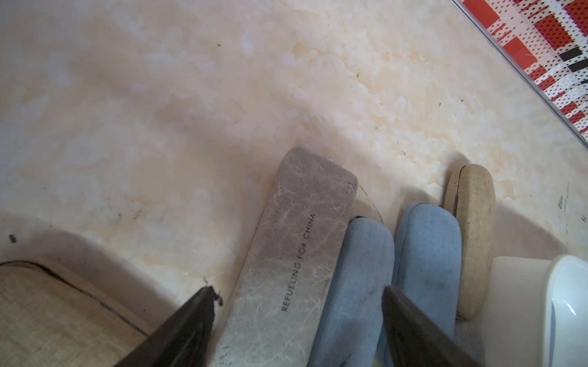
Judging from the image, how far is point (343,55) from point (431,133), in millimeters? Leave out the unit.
142
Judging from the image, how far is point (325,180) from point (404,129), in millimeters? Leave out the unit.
143
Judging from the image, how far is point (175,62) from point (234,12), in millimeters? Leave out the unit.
72
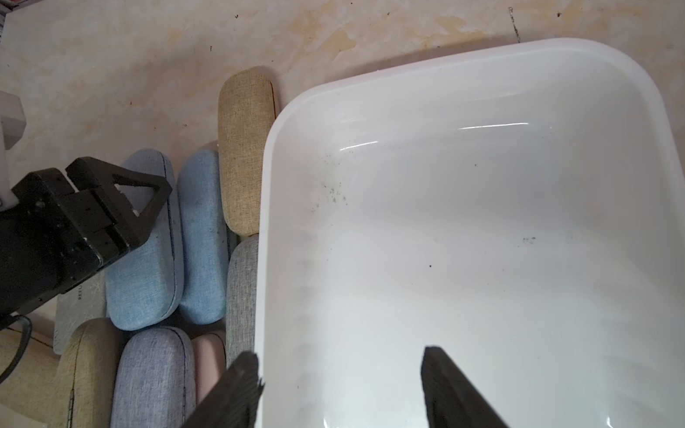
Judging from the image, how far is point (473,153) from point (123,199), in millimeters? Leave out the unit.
284
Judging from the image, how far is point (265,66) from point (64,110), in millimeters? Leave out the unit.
334
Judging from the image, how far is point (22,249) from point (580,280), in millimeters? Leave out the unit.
372
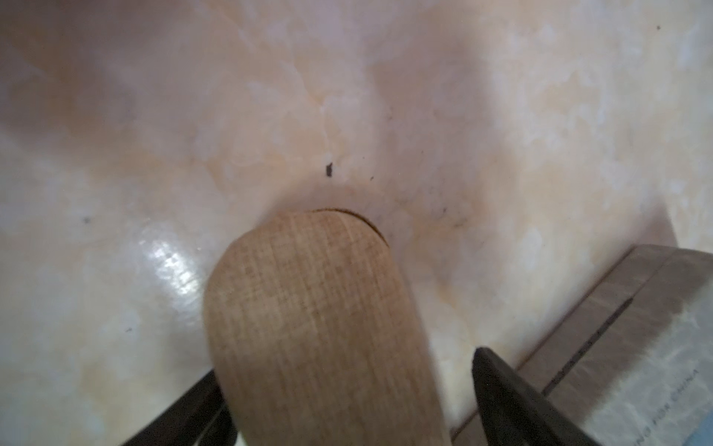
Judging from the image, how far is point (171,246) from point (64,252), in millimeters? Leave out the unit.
29
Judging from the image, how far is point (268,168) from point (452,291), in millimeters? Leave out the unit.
94
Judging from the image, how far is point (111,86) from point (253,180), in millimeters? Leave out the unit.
47
